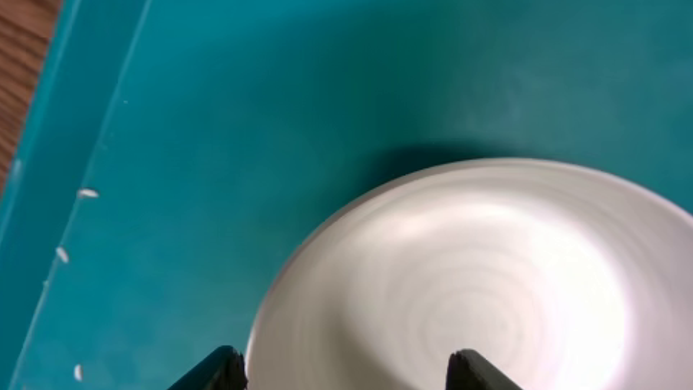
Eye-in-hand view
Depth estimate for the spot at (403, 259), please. about 5.5 inches
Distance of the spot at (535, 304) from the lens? about 5.5 inches
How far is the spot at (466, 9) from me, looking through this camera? about 5.4 inches
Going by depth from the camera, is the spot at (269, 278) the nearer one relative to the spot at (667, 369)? no
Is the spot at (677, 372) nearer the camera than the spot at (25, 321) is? yes
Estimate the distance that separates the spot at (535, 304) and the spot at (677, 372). about 1.5 inches
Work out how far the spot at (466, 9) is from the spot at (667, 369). about 4.5 inches
